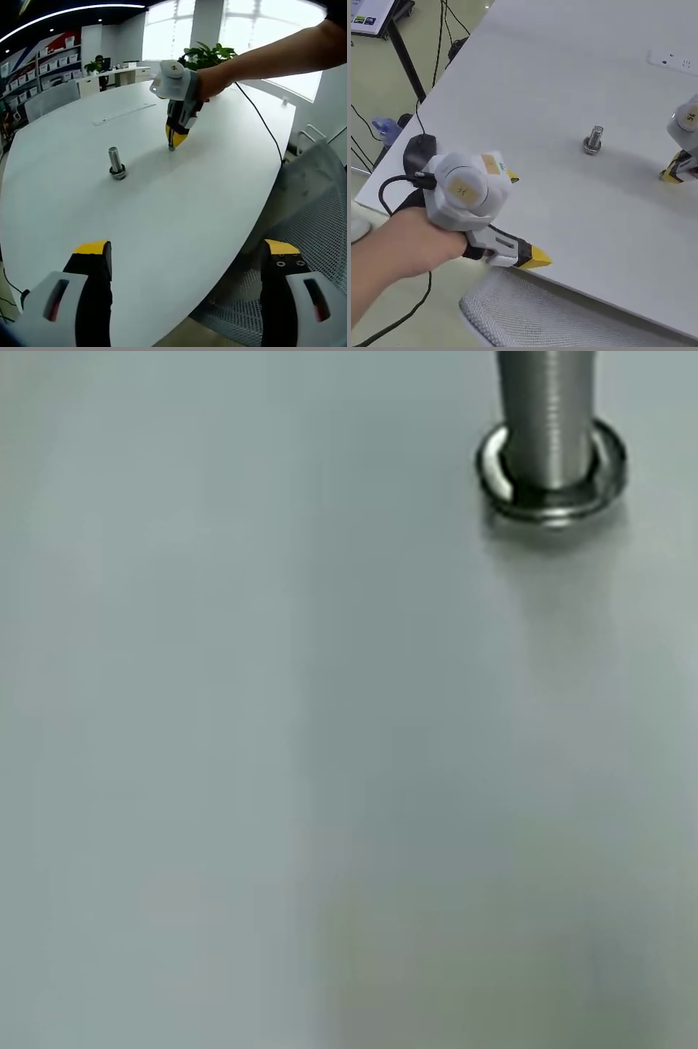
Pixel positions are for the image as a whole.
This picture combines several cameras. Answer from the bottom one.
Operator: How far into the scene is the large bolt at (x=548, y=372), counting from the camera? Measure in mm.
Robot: About 120 mm.
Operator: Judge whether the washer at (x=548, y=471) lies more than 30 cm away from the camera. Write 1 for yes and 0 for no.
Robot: 0
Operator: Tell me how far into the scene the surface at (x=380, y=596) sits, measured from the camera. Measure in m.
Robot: About 0.17 m.
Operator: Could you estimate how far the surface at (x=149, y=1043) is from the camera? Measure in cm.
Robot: About 15 cm.
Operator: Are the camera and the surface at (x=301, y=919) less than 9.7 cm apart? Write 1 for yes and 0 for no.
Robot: 0
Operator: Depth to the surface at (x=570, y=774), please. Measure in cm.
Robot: About 14 cm.
